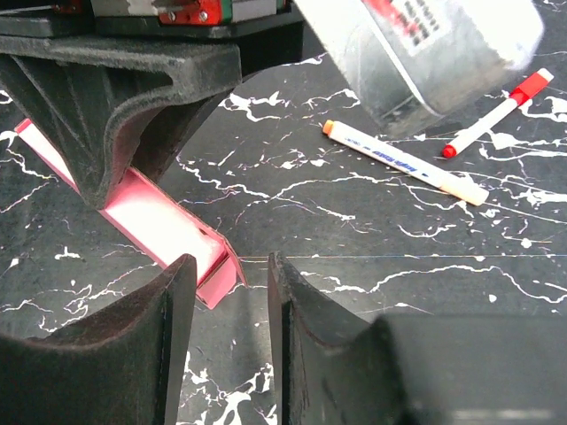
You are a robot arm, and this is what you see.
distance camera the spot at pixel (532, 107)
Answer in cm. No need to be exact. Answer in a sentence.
In this image, the depth of the spot at pixel (532, 107) is roughly 32 cm.
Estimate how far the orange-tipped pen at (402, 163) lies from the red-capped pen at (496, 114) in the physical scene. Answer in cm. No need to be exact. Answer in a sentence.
The distance from the red-capped pen at (496, 114) to the orange-tipped pen at (402, 163) is 9 cm.
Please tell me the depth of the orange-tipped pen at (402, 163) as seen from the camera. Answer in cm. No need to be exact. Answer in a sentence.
The estimated depth of the orange-tipped pen at (402, 163) from the camera is 28 cm.
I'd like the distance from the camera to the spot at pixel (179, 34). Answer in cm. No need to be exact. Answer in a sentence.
The spot at pixel (179, 34) appears at a camera distance of 9 cm.
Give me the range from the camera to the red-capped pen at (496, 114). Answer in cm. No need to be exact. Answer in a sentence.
From the viewpoint of this photo, the red-capped pen at (496, 114) is 30 cm away.
